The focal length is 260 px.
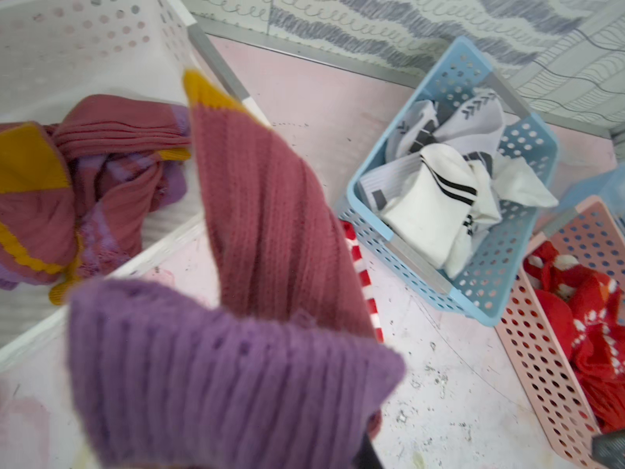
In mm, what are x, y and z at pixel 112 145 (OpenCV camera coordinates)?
(-167, -70, 222)

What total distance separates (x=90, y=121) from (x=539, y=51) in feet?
1.938

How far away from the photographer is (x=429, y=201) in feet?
0.949

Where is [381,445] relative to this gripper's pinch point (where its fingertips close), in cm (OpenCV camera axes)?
(7.7, 17.6, 20.6)

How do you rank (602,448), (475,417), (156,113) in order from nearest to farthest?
1. (602,448)
2. (156,113)
3. (475,417)

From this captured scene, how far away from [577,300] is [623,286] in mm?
150

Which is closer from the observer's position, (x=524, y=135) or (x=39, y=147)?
(x=39, y=147)

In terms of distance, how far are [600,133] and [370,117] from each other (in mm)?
598

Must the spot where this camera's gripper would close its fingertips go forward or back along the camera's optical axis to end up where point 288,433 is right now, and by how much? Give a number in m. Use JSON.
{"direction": "back", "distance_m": 0.050}

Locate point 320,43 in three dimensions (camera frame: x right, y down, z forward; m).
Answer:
(0.012, -0.265, 0.383)

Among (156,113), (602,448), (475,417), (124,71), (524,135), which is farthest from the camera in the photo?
(524,135)

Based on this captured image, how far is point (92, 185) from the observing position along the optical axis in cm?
21.7

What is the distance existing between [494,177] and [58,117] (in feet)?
1.653

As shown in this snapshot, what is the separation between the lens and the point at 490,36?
368 mm

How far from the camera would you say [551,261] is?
0.349m

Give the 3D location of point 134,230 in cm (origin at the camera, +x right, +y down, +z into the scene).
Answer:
(-14.4, -0.3, 21.6)

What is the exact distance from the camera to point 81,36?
243 mm

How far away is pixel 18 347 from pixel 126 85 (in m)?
0.249

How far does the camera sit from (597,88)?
1.524ft

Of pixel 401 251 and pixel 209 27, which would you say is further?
pixel 209 27

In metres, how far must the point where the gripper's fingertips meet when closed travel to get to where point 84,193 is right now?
0.234

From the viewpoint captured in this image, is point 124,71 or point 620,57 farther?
point 620,57

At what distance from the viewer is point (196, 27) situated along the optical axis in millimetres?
236

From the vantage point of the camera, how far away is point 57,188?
0.643ft

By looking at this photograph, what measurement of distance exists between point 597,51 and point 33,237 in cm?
72.3

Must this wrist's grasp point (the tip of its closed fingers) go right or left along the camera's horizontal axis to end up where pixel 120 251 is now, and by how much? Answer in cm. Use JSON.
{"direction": "left", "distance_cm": 15.2}

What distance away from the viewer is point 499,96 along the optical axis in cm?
35.9
